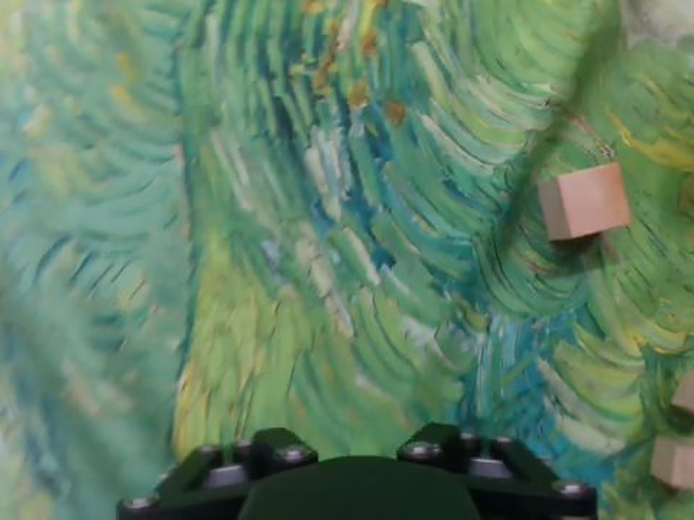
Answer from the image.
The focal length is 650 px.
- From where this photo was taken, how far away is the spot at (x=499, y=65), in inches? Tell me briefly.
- From the lens, the spot at (x=499, y=65) is about 13.5 in away.
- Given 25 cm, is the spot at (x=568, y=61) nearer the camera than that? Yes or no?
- No.
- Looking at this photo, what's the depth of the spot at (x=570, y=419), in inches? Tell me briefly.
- From the viewpoint of this photo, the spot at (x=570, y=419) is 13.4 in away.
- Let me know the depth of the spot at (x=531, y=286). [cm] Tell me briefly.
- Relative to the camera, the spot at (x=531, y=286) sits at a depth of 34.2 cm.
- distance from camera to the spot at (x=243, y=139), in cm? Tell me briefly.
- The spot at (x=243, y=139) lies at roughly 33.3 cm from the camera.
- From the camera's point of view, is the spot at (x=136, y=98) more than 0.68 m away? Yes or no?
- No.
